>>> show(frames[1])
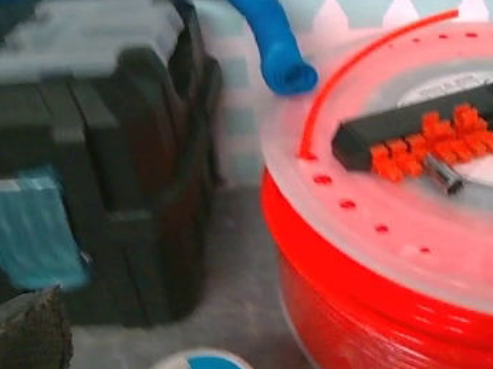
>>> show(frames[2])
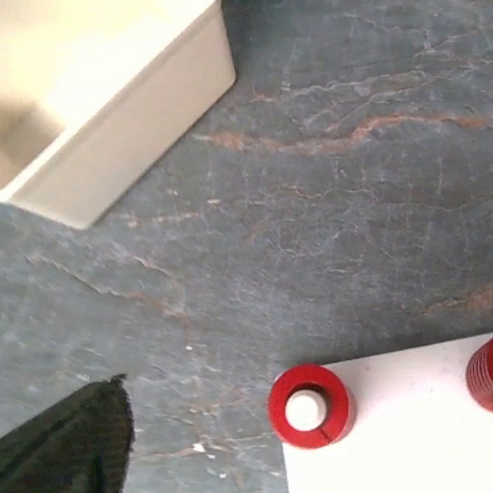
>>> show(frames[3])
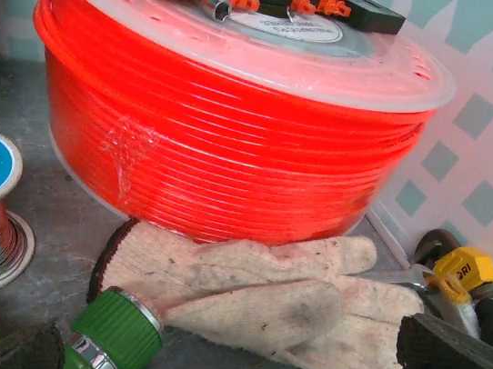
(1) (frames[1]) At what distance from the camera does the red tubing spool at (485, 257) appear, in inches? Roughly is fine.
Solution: roughly 10 inches
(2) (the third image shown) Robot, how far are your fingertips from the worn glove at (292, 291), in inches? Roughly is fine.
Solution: roughly 4 inches
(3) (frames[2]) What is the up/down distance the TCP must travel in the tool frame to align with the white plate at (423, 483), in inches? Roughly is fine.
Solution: 5 inches down
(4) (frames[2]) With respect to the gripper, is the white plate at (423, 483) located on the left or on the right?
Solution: right
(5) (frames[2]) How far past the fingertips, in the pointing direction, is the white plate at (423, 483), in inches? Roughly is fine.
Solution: roughly 3 inches
